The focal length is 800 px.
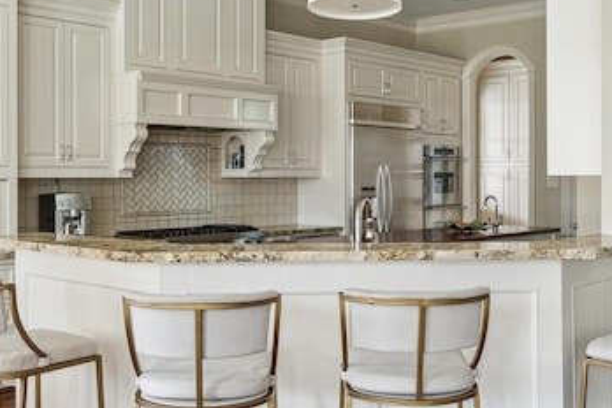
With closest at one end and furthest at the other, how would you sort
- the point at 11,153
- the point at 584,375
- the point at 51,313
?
the point at 584,375, the point at 51,313, the point at 11,153

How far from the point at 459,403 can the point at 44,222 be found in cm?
339

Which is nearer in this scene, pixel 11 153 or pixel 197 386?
pixel 197 386

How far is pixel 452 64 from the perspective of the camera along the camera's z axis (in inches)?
302

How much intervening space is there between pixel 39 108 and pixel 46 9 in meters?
0.62

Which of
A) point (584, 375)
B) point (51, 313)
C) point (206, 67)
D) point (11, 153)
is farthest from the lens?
point (206, 67)

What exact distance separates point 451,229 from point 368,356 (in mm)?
3695

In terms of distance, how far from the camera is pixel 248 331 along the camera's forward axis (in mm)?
2439

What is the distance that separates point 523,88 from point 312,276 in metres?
6.05

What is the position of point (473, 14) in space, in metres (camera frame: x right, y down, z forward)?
(1.63, -1.83, 7.65)

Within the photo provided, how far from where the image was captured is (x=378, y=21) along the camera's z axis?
764 cm

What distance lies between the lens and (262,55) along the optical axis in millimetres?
6080

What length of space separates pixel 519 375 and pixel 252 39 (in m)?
3.71

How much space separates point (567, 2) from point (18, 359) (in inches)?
122

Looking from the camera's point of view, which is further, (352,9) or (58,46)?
(58,46)

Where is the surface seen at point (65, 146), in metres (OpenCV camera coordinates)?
(-1.53, -0.37, 5.16)

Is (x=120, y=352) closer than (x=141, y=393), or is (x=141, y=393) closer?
(x=141, y=393)

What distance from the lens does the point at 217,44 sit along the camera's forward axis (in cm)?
575

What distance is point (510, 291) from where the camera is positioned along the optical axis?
3.02m

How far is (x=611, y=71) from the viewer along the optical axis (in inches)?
143

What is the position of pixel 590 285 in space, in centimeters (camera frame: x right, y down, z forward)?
(115, 33, 322)

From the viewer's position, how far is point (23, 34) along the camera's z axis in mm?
4928

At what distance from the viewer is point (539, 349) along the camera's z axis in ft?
9.95
